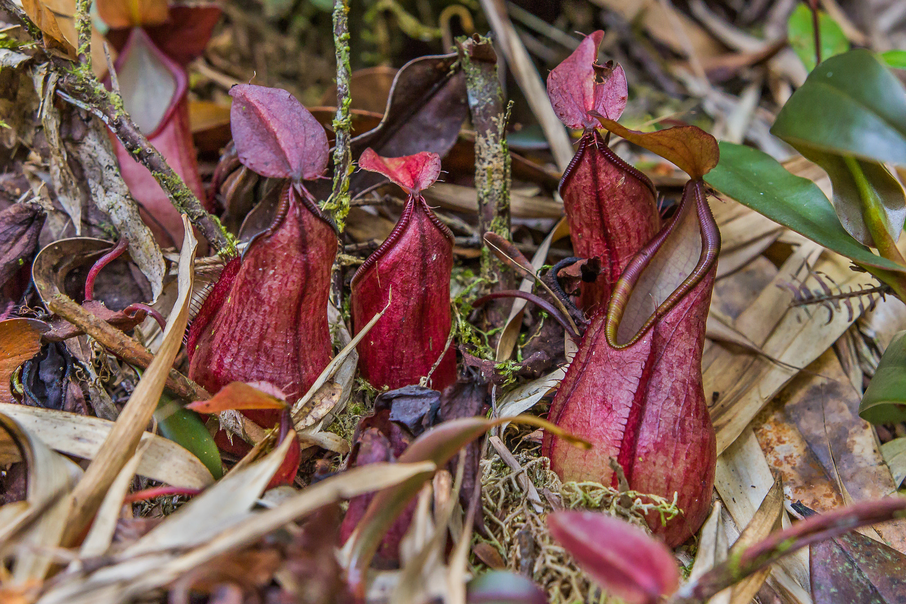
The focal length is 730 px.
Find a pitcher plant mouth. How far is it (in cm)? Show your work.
Position in the image: (650, 255)
Edges: (609, 343), (707, 200)
Span in pixels = √((707 - 609)² + (343 - 200)²) = 173 px
True span ≈ 5.8 cm
Distance = focal length · true span / span in pixels = 730 · 5.8 / 173 = 24.5 cm
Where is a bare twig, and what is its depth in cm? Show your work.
Position in the image: (121, 344)
Edges: (51, 299), (206, 398)
Span in pixels = √((206 - 51)² + (398 - 299)²) = 184 px
True span ≈ 5.9 cm
Distance = focal length · true span / span in pixels = 730 · 5.9 / 184 = 23.4 cm
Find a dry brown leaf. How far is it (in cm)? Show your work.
Position in the image: (134, 405)
Edges: (71, 543), (197, 242)
Span in pixels = √((197 - 71)² + (543 - 242)²) = 326 px
True span ≈ 9.5 cm
Distance = focal length · true span / span in pixels = 730 · 9.5 / 326 = 21.3 cm
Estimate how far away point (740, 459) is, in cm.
27.4
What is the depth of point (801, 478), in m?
0.274
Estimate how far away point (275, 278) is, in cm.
23.4
